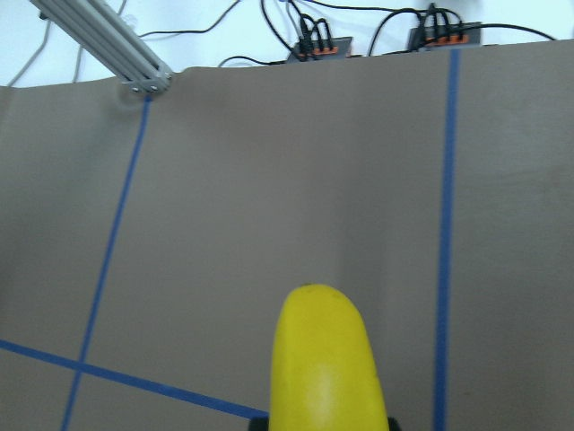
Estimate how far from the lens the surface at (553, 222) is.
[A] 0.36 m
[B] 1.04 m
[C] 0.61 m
A
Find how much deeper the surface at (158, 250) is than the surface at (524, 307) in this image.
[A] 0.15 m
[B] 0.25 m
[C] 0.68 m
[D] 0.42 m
A
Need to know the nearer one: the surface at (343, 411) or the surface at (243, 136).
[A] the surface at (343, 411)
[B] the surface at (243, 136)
A
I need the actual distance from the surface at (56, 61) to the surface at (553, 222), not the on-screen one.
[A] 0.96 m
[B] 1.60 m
A
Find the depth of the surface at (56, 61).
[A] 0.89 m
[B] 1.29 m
A
